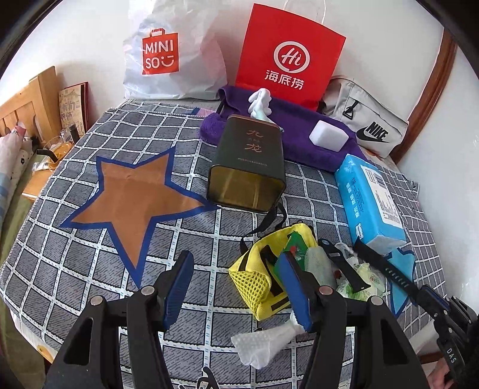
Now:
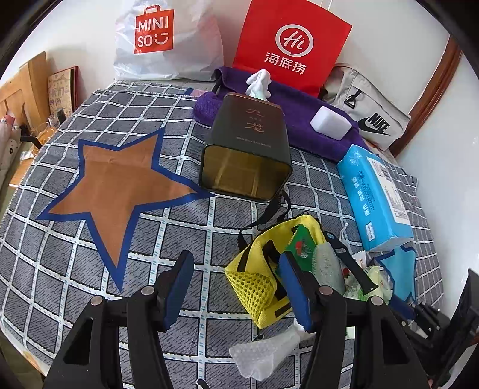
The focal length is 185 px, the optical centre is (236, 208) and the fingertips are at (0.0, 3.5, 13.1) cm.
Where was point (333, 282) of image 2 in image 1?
[324, 281]
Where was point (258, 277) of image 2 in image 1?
[256, 275]
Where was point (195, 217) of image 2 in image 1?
[204, 227]
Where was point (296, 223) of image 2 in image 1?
[291, 230]
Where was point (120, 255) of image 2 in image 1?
[139, 259]
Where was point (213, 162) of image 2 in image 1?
[218, 179]
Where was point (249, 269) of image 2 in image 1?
[248, 269]
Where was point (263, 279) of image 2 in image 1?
[260, 277]
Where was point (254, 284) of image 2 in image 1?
[252, 281]
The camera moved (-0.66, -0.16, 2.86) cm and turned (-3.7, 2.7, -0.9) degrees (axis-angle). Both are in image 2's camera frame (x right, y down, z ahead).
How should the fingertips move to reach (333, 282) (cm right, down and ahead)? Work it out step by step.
In image 1: (324, 281)
Lens distortion: too large to triangulate
Depth by eye ≈ 12.9 cm
Right of the camera ≈ 8.0 cm
Down from the camera ≈ 6.2 cm
Offset = (right, down, depth) − fingertips = (8.0, 6.2, 12.9) − (0.0, 3.5, 13.1) = (8.0, 2.7, -0.2) cm
Between the fingers? no
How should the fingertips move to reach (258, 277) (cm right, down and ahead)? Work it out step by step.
In image 1: (256, 275)
Lens distortion: small
Without the rotation = (256, 275) rotated by (3.7, -2.7, 0.9) degrees = (246, 262)
Shift in y = 262 − 277 = -15 px
Pixels from centre = 262 − 208 = 54 px
Depth = (focal length × move down − pixels from centre × move ahead) / shift = (185 × (-0.16) − 54 × 2.86) / (-15) = (-29.6 − 154.44) / (-15) = -184.04 / (-15) = 12.3 cm
Right of the camera ≈ 1.5 cm
Down from the camera ≈ 4.9 cm
Offset = (right, down, depth) − fingertips = (1.5, 4.9, 12.3) − (0.0, 3.5, 13.1) = (1.5, 1.4, -0.8) cm
Between the fingers? maybe
